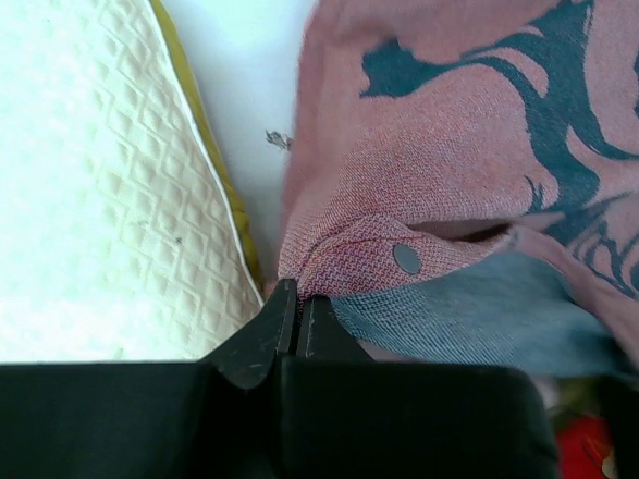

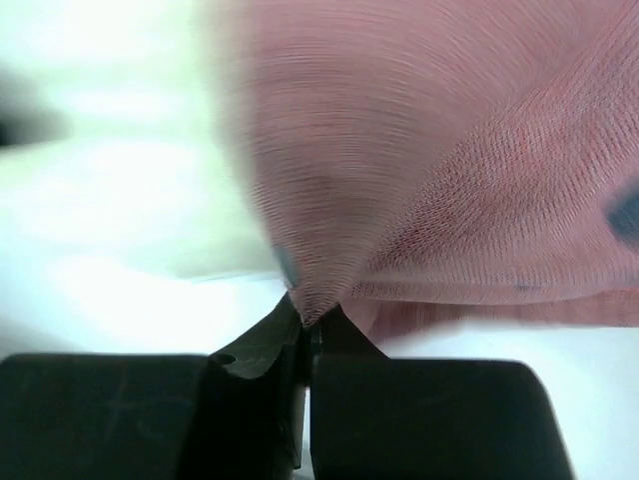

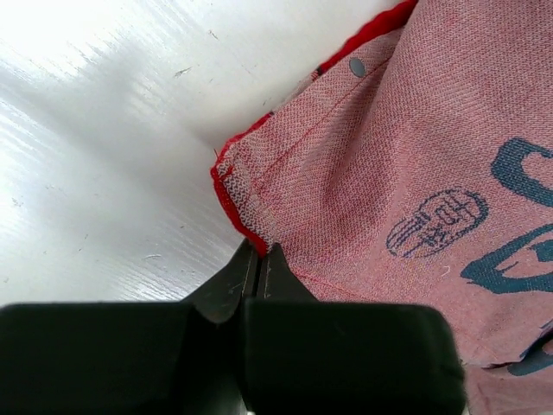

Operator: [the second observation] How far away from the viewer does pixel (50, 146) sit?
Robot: Maybe 19.6 centimeters.
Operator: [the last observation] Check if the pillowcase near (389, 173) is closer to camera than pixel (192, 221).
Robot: yep
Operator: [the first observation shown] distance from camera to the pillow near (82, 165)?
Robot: About 20.2 centimeters.
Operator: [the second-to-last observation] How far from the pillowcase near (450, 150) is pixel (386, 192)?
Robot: About 3.0 centimeters.
